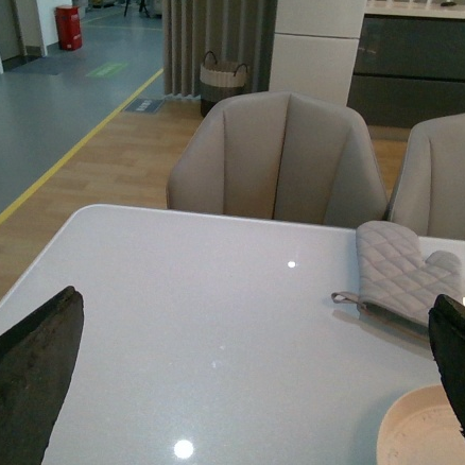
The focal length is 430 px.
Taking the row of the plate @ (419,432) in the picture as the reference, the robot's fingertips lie above it.
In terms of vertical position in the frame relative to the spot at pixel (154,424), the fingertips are further up.
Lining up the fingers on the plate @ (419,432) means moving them 8 inches right and 13 inches down.
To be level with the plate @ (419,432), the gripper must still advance 7 inches.
